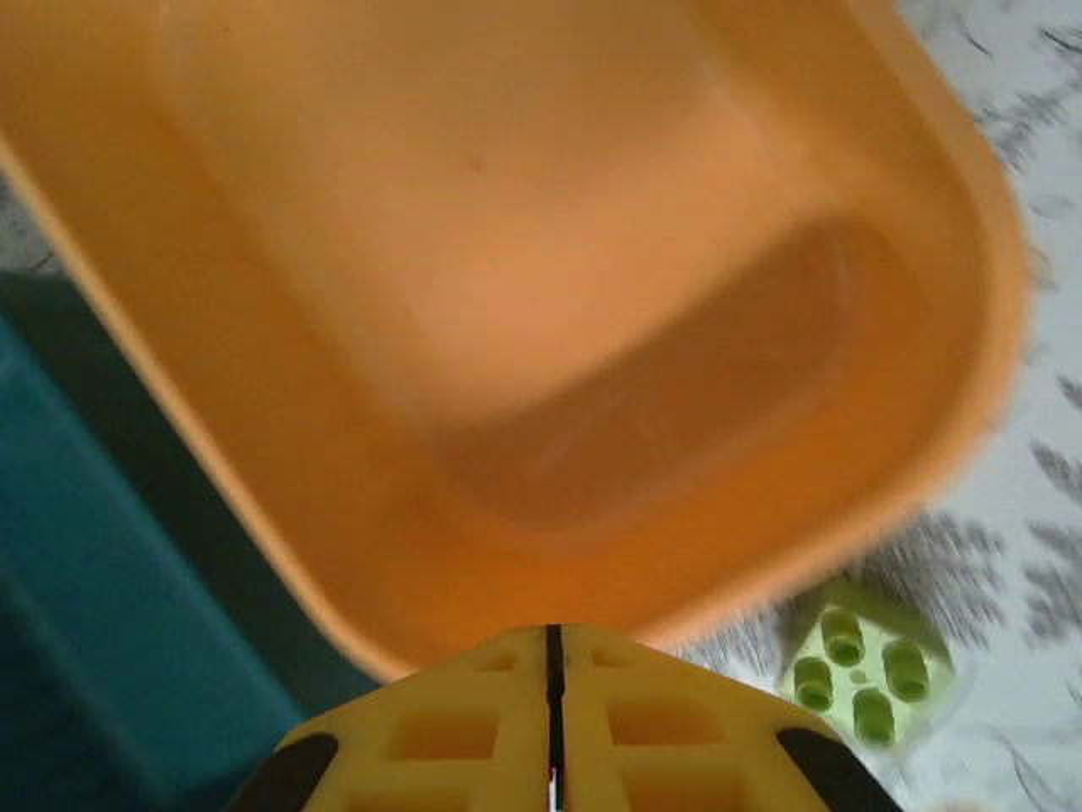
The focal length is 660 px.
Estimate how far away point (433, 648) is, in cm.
16.3
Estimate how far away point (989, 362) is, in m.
0.112
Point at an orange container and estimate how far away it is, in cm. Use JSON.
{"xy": [543, 312], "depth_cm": 19.3}
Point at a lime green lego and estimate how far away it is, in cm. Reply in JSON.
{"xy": [869, 669], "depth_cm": 16.8}
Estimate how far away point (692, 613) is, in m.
0.133
